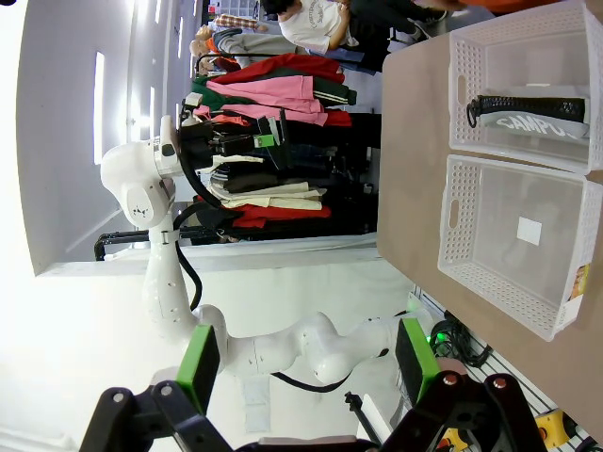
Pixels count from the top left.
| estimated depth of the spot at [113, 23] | 8.5 feet |
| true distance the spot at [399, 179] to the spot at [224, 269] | 4.3 feet |
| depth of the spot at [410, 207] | 2.7 feet |
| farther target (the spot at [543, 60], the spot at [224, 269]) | the spot at [224, 269] |
